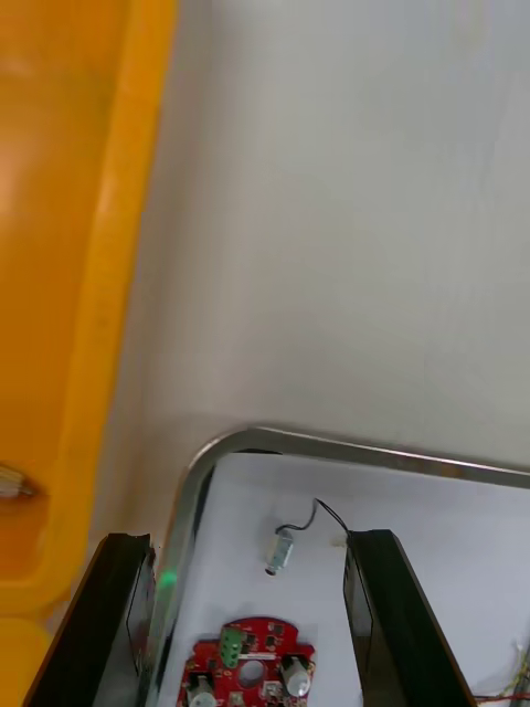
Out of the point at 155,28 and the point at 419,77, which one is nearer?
the point at 155,28

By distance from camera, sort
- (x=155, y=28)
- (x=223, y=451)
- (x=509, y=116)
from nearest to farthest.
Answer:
(x=155, y=28) → (x=223, y=451) → (x=509, y=116)

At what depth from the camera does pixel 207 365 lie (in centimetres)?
25.2

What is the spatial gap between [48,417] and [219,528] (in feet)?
0.396

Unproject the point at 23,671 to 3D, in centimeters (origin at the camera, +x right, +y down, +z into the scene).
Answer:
(-9.9, 14.1, 18.4)

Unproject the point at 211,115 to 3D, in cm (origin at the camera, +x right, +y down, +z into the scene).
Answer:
(-2.3, -12.2, 23.1)

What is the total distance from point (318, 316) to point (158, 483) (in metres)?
0.138

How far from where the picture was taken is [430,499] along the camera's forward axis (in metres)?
0.302

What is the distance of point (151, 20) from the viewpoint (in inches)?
6.19

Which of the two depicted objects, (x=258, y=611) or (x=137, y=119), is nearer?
(x=137, y=119)

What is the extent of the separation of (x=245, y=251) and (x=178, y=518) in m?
0.151

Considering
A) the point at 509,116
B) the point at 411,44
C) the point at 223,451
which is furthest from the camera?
the point at 509,116

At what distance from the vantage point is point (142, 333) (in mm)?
241

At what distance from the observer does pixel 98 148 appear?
21.8cm

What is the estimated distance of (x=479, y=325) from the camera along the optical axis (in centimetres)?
29.3

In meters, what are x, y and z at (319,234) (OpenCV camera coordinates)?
(0.038, -0.064, 0.256)

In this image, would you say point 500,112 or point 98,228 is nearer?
point 98,228

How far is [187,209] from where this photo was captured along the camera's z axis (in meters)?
0.236

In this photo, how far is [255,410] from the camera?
0.264m

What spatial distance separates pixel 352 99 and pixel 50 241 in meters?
0.185

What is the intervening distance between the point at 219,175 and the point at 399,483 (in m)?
0.228

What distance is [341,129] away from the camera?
249mm

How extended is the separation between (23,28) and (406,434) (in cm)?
31.2
